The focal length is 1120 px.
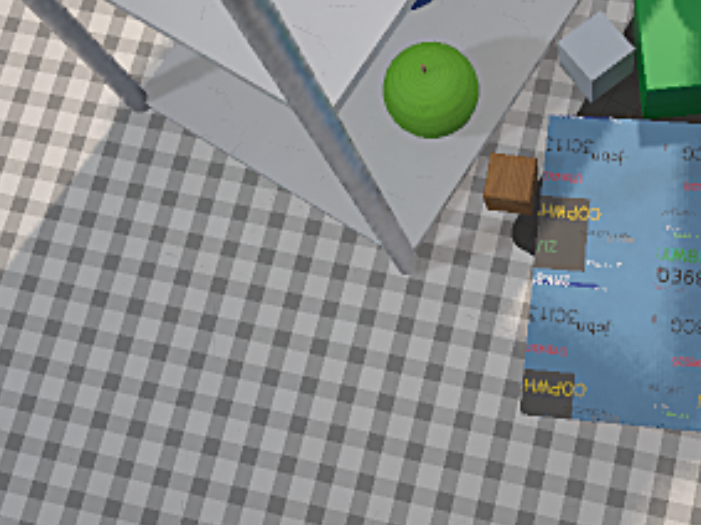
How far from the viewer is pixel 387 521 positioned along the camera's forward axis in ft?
2.543

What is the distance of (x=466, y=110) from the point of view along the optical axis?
787 mm

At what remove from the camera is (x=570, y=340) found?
2.494 feet

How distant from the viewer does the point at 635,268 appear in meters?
0.764

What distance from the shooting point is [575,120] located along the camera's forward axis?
0.800 meters

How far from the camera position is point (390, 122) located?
0.840 m

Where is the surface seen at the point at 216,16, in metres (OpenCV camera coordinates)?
(-0.068, -0.126, 0.586)

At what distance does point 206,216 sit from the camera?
86.1 cm

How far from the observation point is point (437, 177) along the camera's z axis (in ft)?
2.696

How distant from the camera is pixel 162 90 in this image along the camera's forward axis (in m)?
0.885
